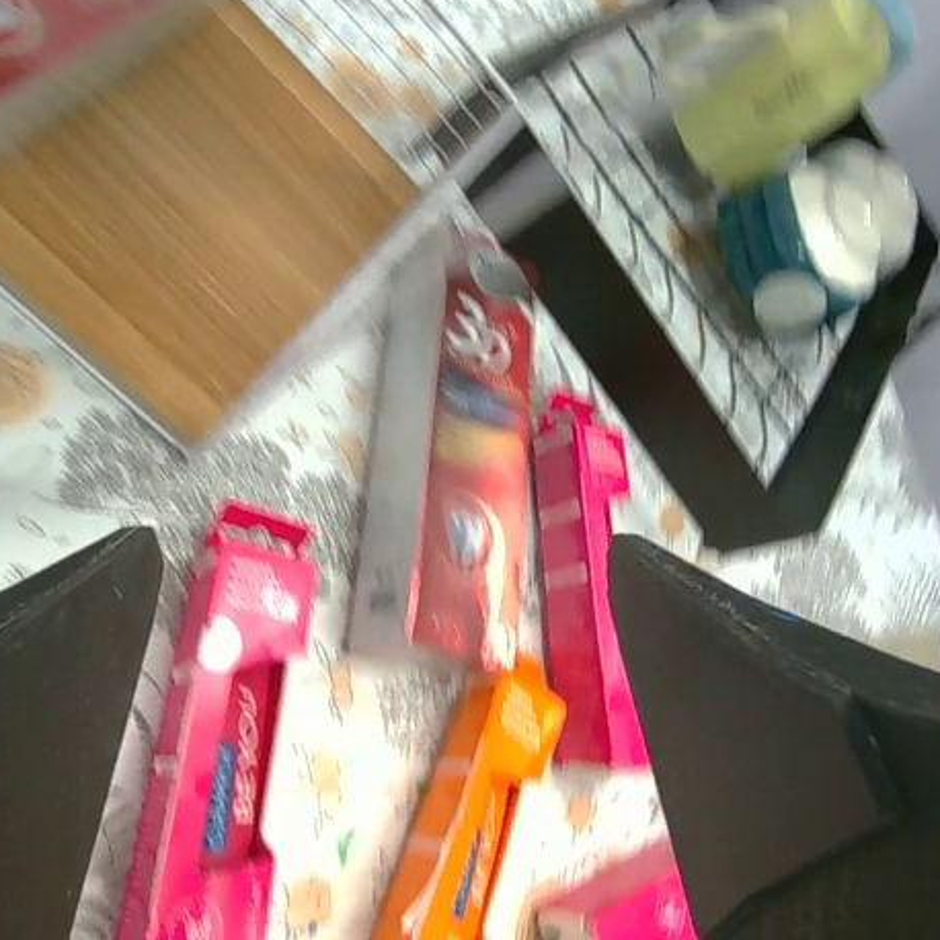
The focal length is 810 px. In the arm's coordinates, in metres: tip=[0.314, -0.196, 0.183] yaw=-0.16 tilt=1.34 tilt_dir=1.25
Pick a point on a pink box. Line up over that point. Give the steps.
Pink box: at (224, 735)
Spot straight below the gripper: (115, 665)
Gap right in the picture ~ 0.029 m
Gap up in the picture ~ -0.023 m
Picture right, in the arm's axes = (cos(yaw), sin(yaw)) = (cos(-0.16), sin(-0.16)) = (0.987, -0.159)
Picture up, in the arm's axes = (-sin(yaw), cos(yaw)) = (0.159, 0.987)
Move = gap right * picture right + gap up * picture up = 0.029 * (0.987, -0.159) + (-0.023) * (0.159, 0.987) = (0.025, -0.027) m
Goal = tip + move = (0.314, -0.196) + (0.025, -0.027) = (0.339, -0.223) m
Length of the move = sqrt(0.025**2 + (-0.027)**2) = 0.037 m
Lined up to begin with (within 0.02 m)? 0.037 >= 0.02, so no
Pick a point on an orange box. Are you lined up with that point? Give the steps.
Orange box: at (466, 828)
Spot straight below the gripper: (115, 665)
Gap right in the picture ~ 0.126 m
Gap up in the picture ~ -0.050 m
Picture right, in the arm's axes = (cos(yaw), sin(yaw)) = (cos(-0.16), sin(-0.16)) = (0.987, -0.159)
Picture up, in the arm's axes = (-sin(yaw), cos(yaw)) = (0.159, 0.987)
Move = gap right * picture right + gap up * picture up = 0.126 * (0.987, -0.159) + (-0.050) * (0.159, 0.987) = (0.116, -0.069) m
Goal = tip + move = (0.314, -0.196) + (0.116, -0.069) = (0.430, -0.265) m
Length of the move = sqrt(0.116**2 + (-0.069)**2) = 0.135 m
Lined up (within 0.02 m)? 0.135 >= 0.02, so no
